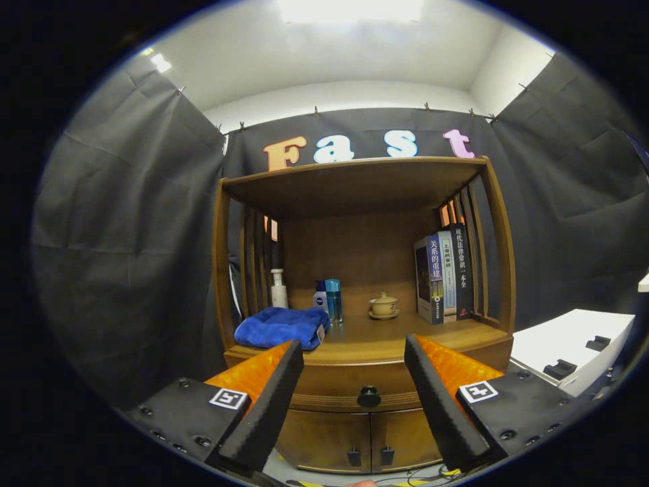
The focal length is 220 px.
**In this picture, how far from the camera is the blue towel at pixel (281, 327) in mm?**
407mm

**Could you estimate how far the small lidded cup at pixel (383, 304) is from the camera in mm?**
584mm

**What's the range from the camera to the drawer knob at pixel (369, 396) in mm?**
269mm

**What distance separates the spot at pixel (440, 127) from the camera in mm?**
1198mm

**Please report the distance between the lens and the spot at pixel (266, 285). In mm, please.**
599mm

